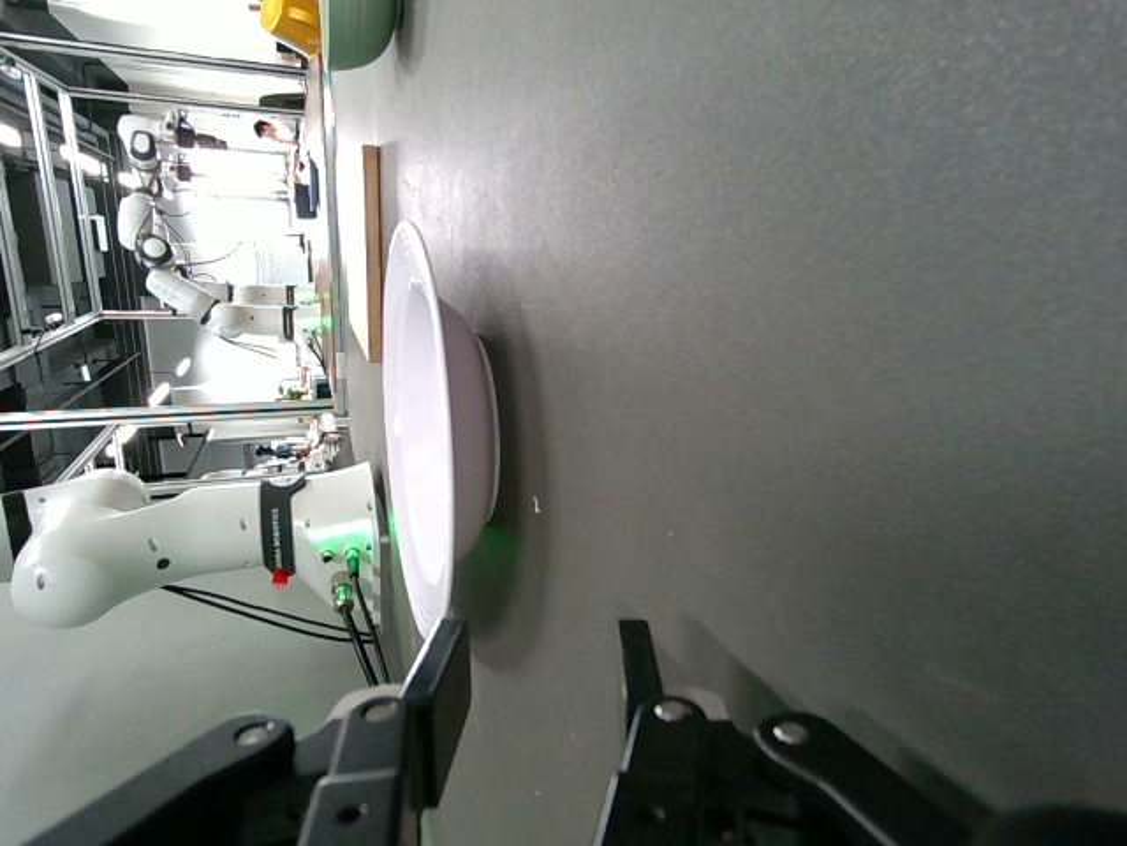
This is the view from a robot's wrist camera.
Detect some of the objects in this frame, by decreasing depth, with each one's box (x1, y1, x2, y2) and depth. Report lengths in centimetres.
brown wooden board: [349, 145, 382, 361]; 77.0 cm
white bowl: [382, 222, 500, 634]; 41.3 cm

